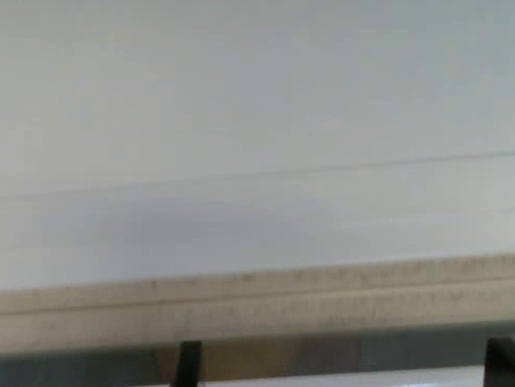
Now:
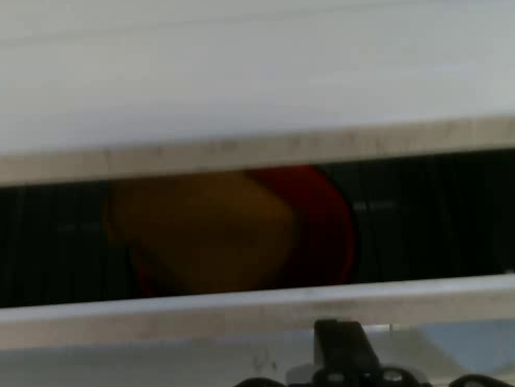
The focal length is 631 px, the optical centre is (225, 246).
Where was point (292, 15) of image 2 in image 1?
[296, 174]
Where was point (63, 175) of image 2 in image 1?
[118, 302]
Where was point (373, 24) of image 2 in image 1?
[359, 183]
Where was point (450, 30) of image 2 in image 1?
[419, 189]
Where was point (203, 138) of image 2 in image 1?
[228, 275]
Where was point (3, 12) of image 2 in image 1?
[71, 169]
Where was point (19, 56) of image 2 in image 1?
[84, 206]
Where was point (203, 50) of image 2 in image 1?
[227, 203]
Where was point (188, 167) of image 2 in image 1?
[217, 295]
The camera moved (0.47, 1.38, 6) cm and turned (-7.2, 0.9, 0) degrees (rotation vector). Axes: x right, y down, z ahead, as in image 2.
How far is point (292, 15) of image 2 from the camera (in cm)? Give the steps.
In image 1: (296, 174)
Lens distortion: small
With the camera's turn undone = (296, 174) rotated by (7.2, -0.9, 0) degrees = (287, 92)
Disparity in y = 92 - 15 = 77 px
Pixels from centre = 92 - 246 = -154 px
Depth = (focal length * move down - pixels from centre * move ahead) / disparity = (631 * 1.38 - (-154) * 6) / 77 = (870.78 - (-924)) / 77 = 1794.78 / 77 = 23.3 cm
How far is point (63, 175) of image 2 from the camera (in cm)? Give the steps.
In image 1: (118, 302)
Lens distortion: small
With the camera's turn undone = (118, 302) rotated by (7.2, -0.9, 0) degrees = (108, 223)
Disparity in y = 223 - 175 = 48 px
Pixels from centre = 223 - 246 = -23 px
Depth = (focal length * move down - pixels from centre * move ahead) / disparity = (631 * 1.38 - (-23) * 6) / 48 = (870.78 - (-138)) / 48 = 1008.78 / 48 = 21.0 cm
